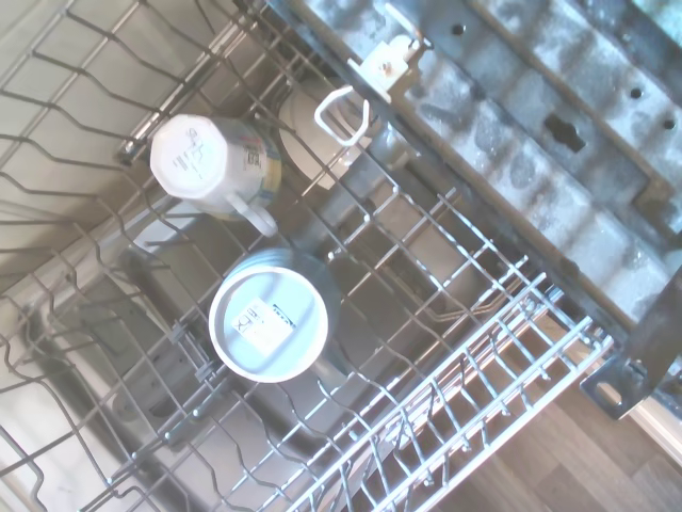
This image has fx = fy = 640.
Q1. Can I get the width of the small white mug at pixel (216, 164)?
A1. around 3.9 inches

